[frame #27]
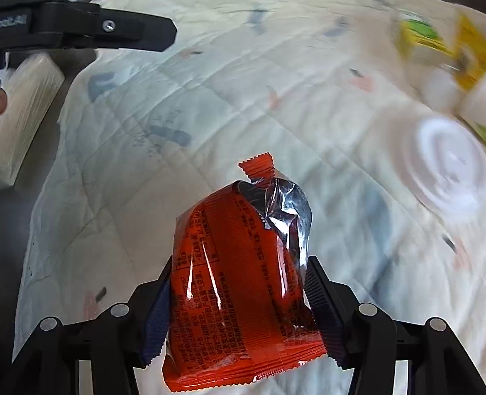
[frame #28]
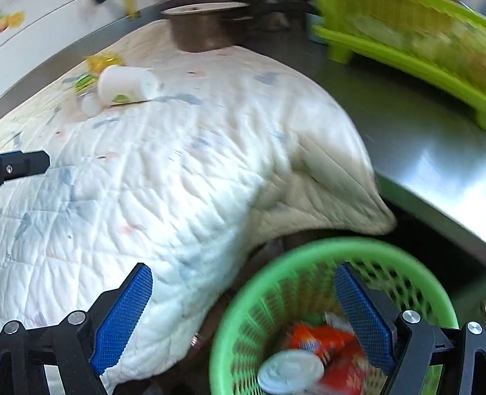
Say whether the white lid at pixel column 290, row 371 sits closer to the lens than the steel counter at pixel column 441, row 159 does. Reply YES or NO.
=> NO
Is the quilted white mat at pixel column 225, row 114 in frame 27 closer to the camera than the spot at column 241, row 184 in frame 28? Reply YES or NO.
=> YES
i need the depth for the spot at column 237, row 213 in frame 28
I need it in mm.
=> 283
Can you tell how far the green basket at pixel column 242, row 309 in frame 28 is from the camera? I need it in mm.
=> 237
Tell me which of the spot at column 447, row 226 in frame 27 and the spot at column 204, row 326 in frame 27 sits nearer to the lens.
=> spot at column 204, row 326 in frame 27
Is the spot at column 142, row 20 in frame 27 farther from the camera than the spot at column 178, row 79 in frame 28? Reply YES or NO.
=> NO
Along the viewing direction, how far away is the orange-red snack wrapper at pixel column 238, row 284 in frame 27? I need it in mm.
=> 93
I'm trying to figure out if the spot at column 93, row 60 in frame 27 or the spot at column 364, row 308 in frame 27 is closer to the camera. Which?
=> spot at column 364, row 308 in frame 27
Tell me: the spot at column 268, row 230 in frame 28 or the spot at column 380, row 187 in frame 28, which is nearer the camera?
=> spot at column 380, row 187 in frame 28
